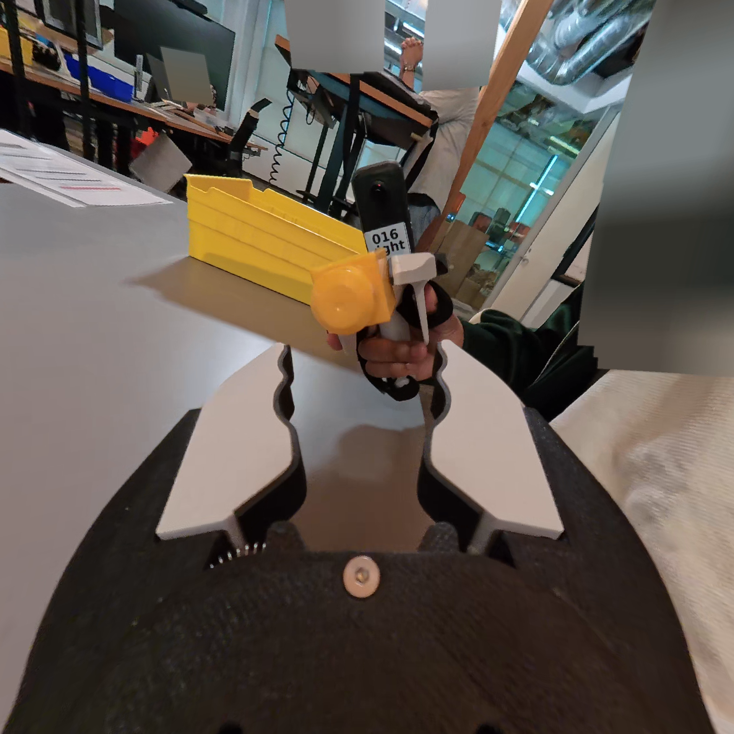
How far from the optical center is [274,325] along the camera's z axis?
1.231ft

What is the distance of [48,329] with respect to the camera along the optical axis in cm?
23.4

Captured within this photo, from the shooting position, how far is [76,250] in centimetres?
33.6

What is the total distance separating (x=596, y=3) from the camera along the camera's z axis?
6.798 feet

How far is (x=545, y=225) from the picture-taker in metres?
3.425

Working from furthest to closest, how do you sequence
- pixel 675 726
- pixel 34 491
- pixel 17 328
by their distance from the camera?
pixel 17 328 → pixel 34 491 → pixel 675 726

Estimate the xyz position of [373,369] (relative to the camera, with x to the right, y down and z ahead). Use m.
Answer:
(0.005, 0.002, 0.264)

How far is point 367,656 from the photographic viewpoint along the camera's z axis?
42 millimetres

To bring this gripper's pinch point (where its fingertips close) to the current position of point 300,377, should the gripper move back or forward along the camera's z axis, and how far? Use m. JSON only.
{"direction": "forward", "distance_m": 0.166}

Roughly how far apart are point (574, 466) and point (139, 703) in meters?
0.087

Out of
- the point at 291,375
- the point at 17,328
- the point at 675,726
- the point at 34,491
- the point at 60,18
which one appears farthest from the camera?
the point at 60,18

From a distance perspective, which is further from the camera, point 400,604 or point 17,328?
point 17,328

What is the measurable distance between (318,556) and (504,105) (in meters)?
6.464

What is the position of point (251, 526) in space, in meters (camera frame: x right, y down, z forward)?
(-0.024, 0.034, 0.065)

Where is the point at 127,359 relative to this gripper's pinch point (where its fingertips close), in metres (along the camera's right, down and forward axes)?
(-0.185, 0.004, 0.096)

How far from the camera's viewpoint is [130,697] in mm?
39

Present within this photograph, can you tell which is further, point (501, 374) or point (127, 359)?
point (501, 374)

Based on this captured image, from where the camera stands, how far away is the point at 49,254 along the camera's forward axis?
0.311 m

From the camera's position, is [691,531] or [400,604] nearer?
[400,604]

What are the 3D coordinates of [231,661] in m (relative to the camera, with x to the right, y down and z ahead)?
(-0.018, 0.040, 0.041)

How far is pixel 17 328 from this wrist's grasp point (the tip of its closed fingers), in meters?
0.265

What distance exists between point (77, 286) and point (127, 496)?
329 mm

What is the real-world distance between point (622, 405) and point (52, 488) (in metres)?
0.367

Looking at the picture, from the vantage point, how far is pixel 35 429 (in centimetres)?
17.3

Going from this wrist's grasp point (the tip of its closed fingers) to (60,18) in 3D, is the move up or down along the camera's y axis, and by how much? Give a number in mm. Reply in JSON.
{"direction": "up", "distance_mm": 1153}

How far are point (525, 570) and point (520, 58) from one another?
10.604ft

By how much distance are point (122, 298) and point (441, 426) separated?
13.69 inches
